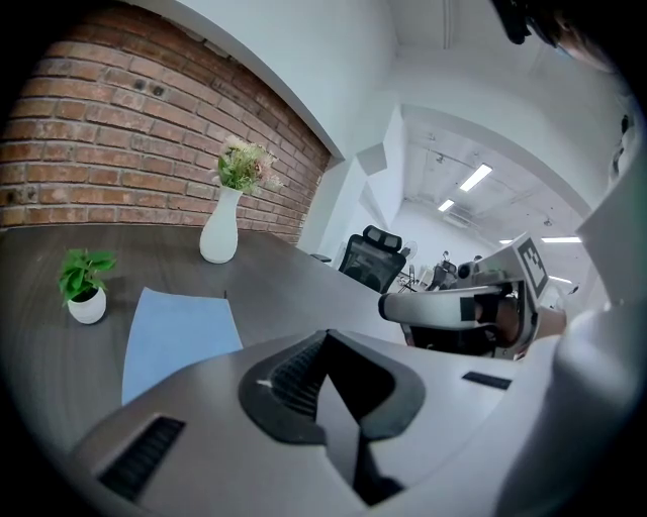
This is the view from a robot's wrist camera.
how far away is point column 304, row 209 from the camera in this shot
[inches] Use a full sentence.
Point column 304, row 209 lies at roughly 43.4 inches from the camera.
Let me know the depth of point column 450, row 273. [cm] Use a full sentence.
Looking through the camera, point column 450, row 273 is about 231.9 centimeters away.
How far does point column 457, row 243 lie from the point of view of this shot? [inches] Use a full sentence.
The camera sees point column 457, row 243 at a depth of 152.3 inches.
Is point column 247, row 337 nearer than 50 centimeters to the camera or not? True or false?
True.
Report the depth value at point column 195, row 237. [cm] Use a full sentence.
Point column 195, row 237 lies at roughly 42.8 centimeters from the camera.
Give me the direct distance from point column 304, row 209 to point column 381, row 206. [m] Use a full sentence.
A straight line from point column 304, row 209 to point column 381, row 206 would be 1.848 meters long.
